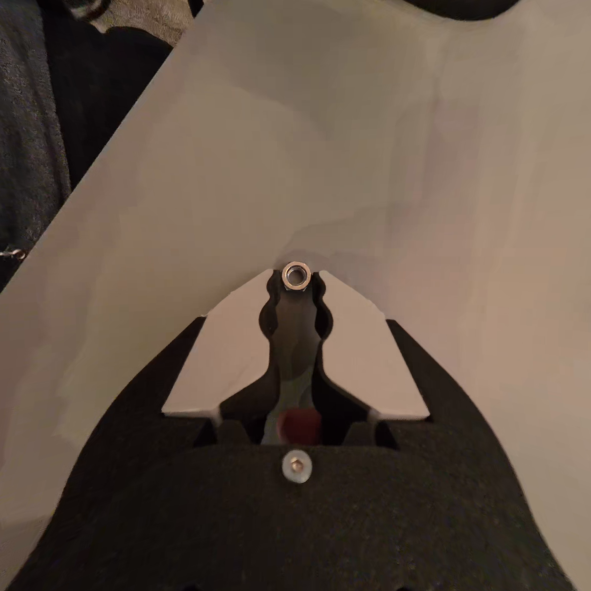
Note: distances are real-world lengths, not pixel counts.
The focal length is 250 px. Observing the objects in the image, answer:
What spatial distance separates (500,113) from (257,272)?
181mm

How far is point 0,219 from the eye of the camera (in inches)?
5.91

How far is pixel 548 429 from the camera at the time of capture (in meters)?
0.14

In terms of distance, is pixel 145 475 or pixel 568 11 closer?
pixel 145 475

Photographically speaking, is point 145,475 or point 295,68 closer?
point 145,475

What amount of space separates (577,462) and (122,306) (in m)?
0.27

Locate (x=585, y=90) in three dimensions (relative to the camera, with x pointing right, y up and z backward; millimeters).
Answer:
(181, 128, -155)

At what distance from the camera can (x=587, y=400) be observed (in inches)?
5.41

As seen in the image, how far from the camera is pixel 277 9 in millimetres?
163

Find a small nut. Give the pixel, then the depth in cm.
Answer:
[296, 274], 14.5 cm

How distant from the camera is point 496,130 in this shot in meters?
0.15

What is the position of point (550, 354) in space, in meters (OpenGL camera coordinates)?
(0.144, -0.034, -0.140)

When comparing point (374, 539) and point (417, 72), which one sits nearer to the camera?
point (374, 539)

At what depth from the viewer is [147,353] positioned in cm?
14.4

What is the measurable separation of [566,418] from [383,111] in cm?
20.7

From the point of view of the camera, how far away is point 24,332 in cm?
14.5

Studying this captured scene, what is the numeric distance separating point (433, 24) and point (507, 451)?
0.865 feet

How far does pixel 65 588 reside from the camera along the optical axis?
0.04 m
